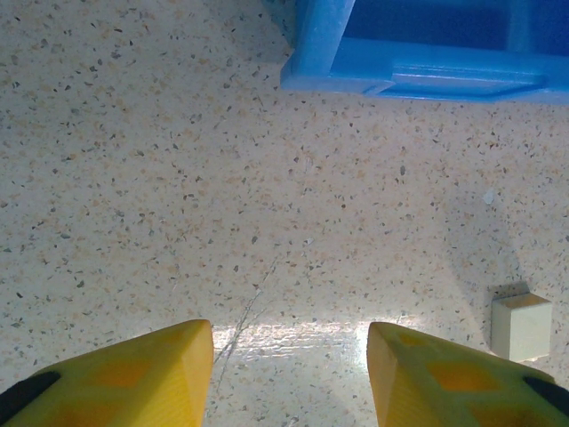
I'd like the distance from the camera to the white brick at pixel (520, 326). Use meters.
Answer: Approx. 0.219 m
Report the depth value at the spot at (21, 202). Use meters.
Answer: Approx. 0.164 m
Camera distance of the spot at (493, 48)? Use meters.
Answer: Approx. 0.197 m
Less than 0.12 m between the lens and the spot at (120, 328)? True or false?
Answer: False
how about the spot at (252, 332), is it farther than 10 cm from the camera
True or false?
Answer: True
